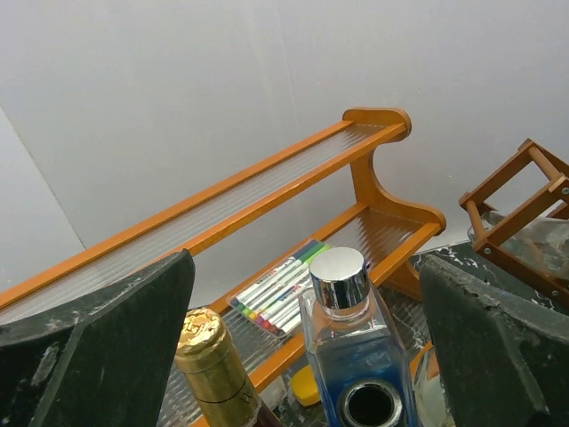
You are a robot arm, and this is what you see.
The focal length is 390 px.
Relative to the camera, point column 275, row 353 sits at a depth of 37cm.
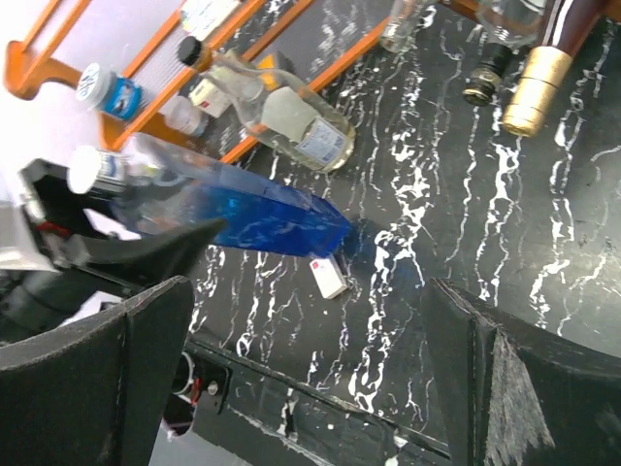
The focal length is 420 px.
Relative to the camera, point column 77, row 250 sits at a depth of 27cm.
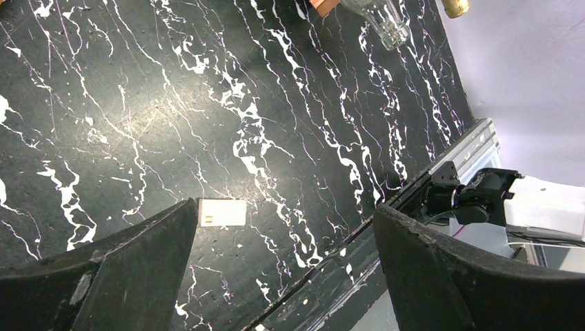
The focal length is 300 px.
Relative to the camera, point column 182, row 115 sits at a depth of 35cm.
